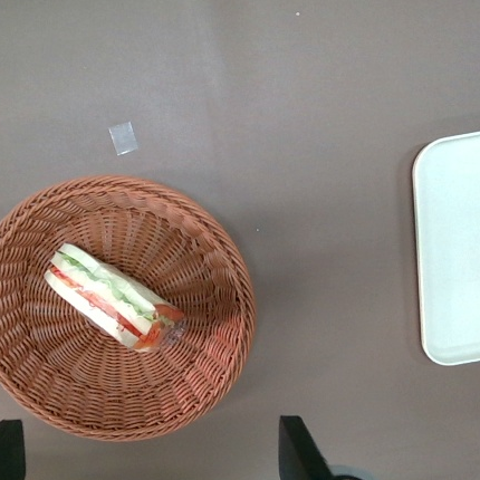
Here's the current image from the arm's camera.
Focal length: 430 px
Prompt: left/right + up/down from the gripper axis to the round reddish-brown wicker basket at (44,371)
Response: 5.7 inches left, then 5.0 inches down.

